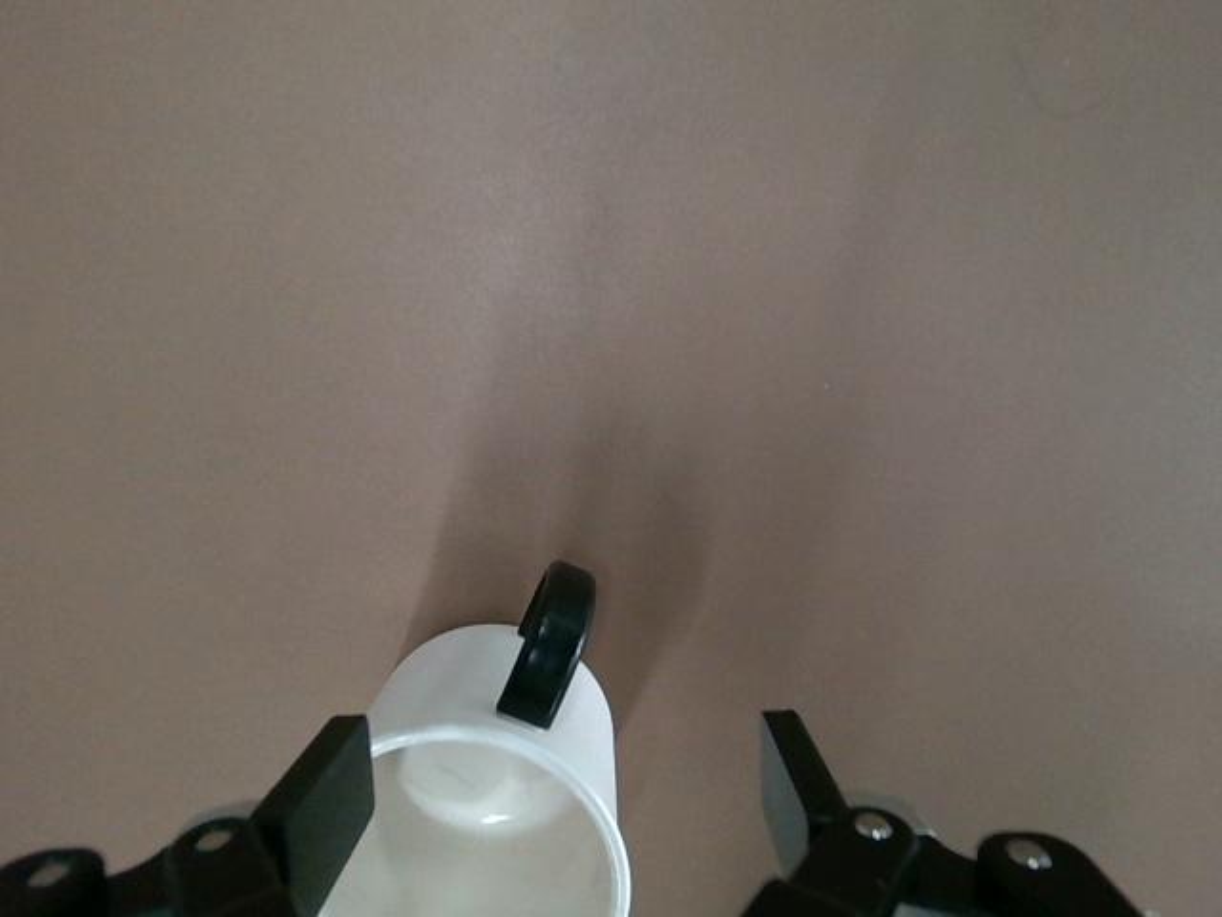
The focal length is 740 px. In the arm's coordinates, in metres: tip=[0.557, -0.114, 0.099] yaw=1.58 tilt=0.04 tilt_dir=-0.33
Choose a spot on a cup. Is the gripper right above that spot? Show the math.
Cup: pixel (489, 725)
Spot straight below the gripper: (577, 650)
Offset right in the image ≈ -0.024 m
Offset up in the image ≈ -0.019 m
Image right, in the arm's axes = (cos(yaw), sin(yaw)) = (cos(1.58), sin(1.58)) = (-0.009, 1.000)
Image up, in the arm's axes = (-sin(yaw), cos(yaw)) = (-1.000, -0.009)
Move = offset right · image right + offset up · image up = -0.024 · (-0.009, 1.000) + (-0.019) · (-1.000, -0.009) = (0.019, -0.024) m
Target = tip + move = (0.557, -0.114) + (0.019, -0.024) = (0.576, -0.138) m
Length of the move = √(0.019² + (-0.024)²) = 0.031 m
Lined up (within 0.02 m)? 0.031 ≥ 0.02, so no
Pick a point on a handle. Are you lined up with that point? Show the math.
Handle: pixel (558, 619)
Spot straight below the gripper: (577, 650)
Offset right in the image ≈ -0.005 m
Offset up in the image ≈ 0.009 m
Image right, in the arm's axes = (cos(yaw), sin(yaw)) = (cos(1.58), sin(1.58)) = (-0.009, 1.000)
Image up, in the arm's axes = (-sin(yaw), cos(yaw)) = (-1.000, -0.009)
Move = offset right · image right + offset up · image up = -0.005 · (-0.009, 1.000) + 0.009 · (-1.000, -0.009) = (-0.009, -0.005) m
Target = tip + move = (0.557, -0.114) + (-0.009, -0.005) = (0.548, -0.119) m
Length of the move = √((-0.009)² + (-0.005)²) = 0.010 m
Lined up (within 0.02 m)? 0.010 < 0.02, so yes
